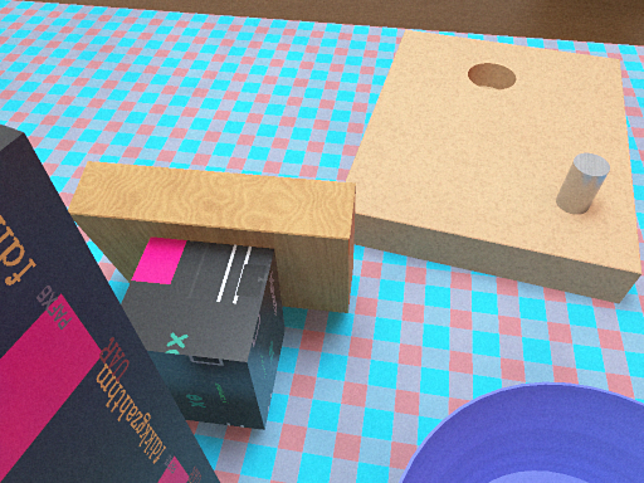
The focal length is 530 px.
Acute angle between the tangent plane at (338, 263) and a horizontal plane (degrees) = 78
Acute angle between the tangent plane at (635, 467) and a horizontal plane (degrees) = 57
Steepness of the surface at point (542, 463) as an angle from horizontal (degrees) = 56
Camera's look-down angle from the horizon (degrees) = 50
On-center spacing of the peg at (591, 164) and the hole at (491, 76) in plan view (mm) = 124
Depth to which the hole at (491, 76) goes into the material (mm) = 19
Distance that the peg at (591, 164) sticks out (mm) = 28
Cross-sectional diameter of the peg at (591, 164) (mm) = 18
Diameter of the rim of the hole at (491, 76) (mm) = 33
